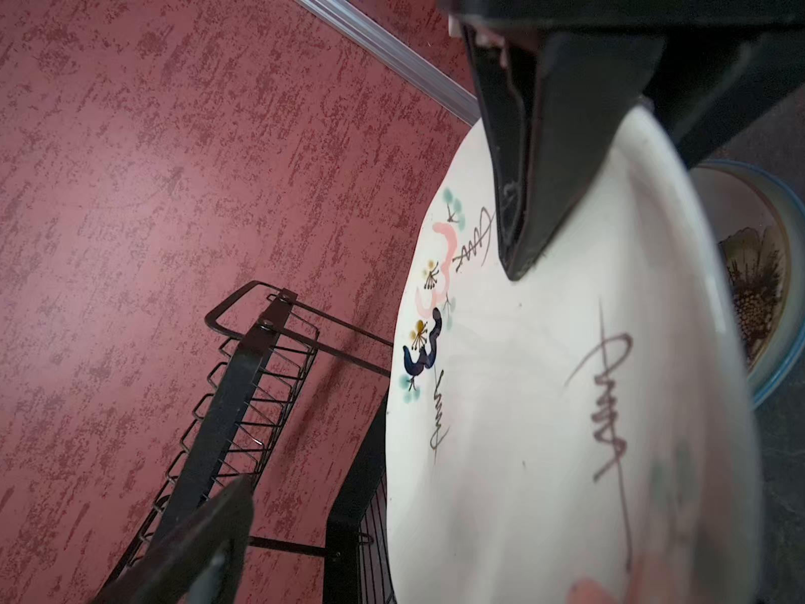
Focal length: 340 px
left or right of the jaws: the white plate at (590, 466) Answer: Right
